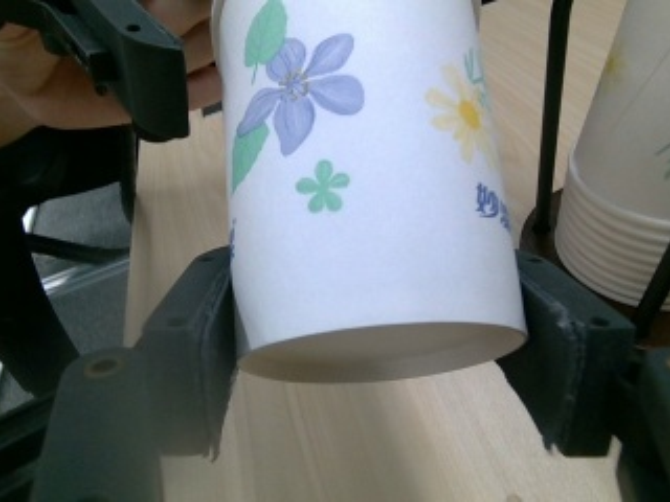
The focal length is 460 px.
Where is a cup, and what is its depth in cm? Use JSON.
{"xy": [373, 270], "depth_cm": 6.3}
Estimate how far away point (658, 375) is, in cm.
6.2
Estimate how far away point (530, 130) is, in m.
0.298
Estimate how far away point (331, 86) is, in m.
0.068
